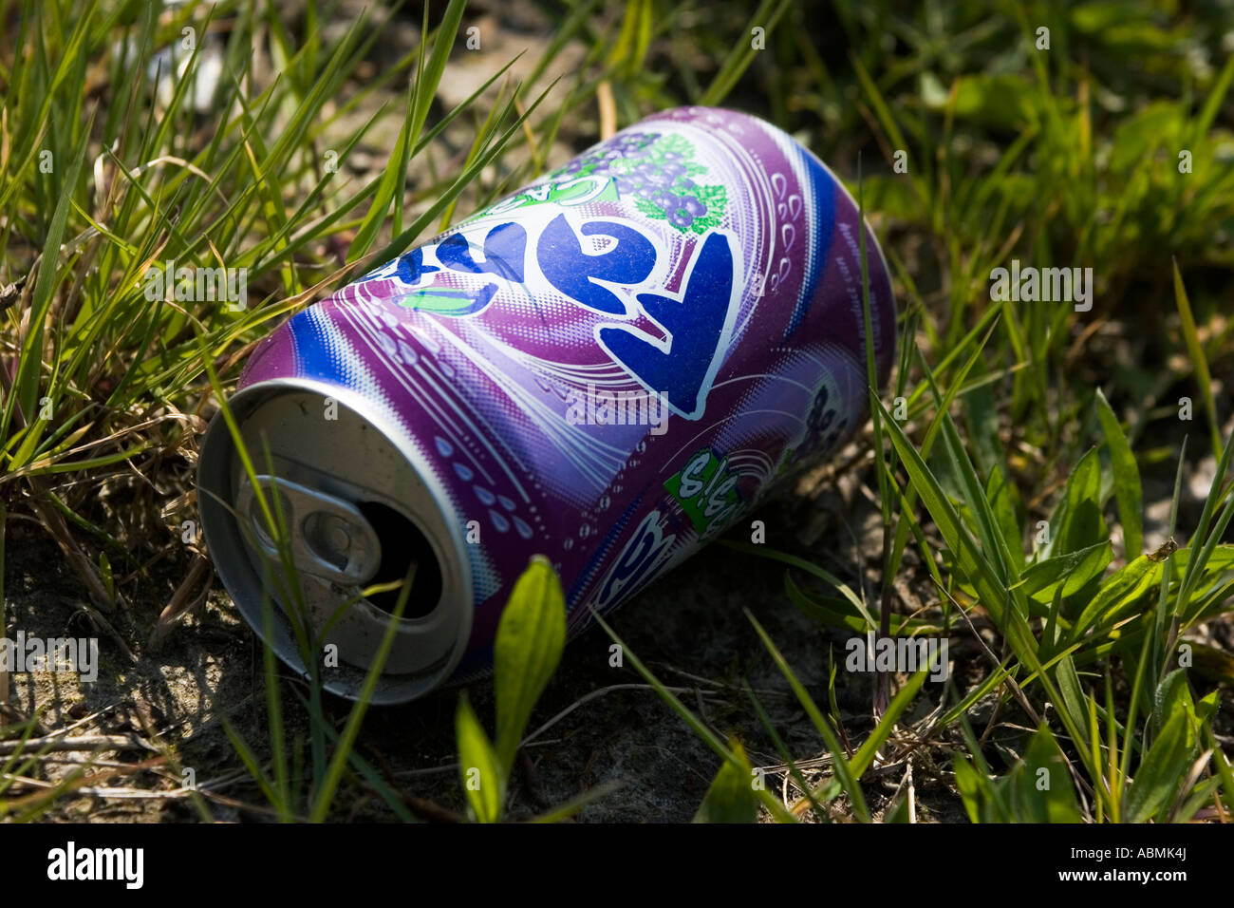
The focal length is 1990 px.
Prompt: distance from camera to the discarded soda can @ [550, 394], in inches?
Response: about 11.4 in

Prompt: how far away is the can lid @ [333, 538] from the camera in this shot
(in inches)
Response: about 11.9 in

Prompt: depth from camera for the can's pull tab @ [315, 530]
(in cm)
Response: about 30.1 cm

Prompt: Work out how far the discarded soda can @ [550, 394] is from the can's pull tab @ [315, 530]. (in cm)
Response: about 4.3 cm

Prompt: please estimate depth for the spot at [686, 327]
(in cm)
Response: about 30.6 cm

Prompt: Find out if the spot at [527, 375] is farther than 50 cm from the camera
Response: no

